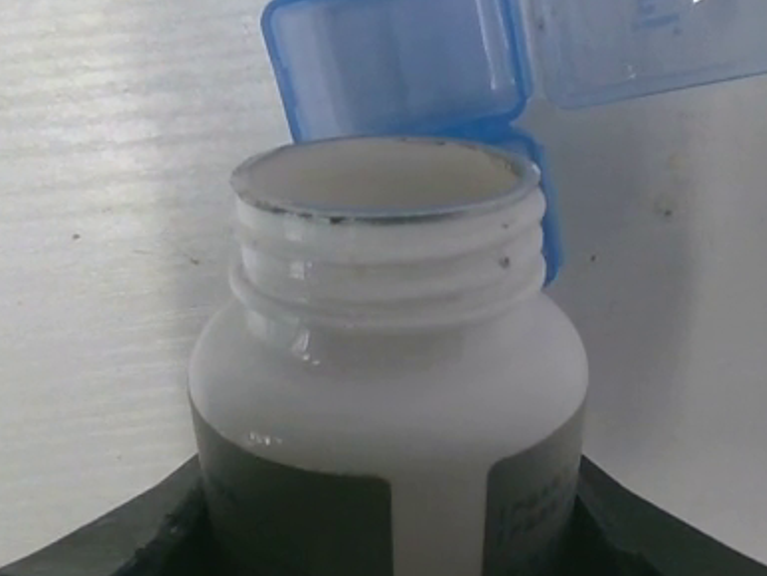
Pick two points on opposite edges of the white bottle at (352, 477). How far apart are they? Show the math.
Physical size: about 4.5 cm
Opposite edges: (205, 477), (575, 477)
Size in pixels = 575 - 205 = 370 px
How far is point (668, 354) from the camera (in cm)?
16.1
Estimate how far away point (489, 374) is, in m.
0.083
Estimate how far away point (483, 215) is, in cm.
7.8
